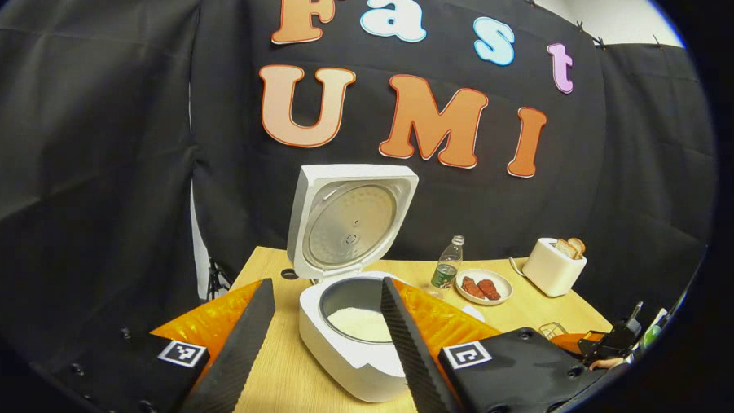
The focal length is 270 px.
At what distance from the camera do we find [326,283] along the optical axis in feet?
1.539

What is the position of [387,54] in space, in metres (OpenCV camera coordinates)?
(0.086, -0.551, 0.713)

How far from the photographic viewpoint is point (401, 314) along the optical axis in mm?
111

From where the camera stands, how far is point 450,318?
0.106 m

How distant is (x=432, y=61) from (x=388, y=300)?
870mm

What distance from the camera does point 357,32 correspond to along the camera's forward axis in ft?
2.223

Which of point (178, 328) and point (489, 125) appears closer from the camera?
point (178, 328)

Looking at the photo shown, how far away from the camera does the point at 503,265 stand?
0.908 metres

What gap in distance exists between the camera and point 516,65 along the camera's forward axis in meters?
0.739

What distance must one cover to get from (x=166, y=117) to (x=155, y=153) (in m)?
0.144

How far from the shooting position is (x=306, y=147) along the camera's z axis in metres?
0.830

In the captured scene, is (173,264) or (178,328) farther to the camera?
(173,264)

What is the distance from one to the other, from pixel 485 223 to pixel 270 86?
38.48 inches

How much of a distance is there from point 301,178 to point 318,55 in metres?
0.616

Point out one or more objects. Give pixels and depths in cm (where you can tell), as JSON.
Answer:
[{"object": "worktop", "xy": [295, 402]}, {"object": "rice cooker", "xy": [353, 345], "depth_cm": 33.1}]

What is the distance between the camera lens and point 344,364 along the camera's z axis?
12.18 inches

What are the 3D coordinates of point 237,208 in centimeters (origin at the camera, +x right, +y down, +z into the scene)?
(-51.1, 2.1, 94.6)

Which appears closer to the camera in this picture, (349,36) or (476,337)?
(476,337)
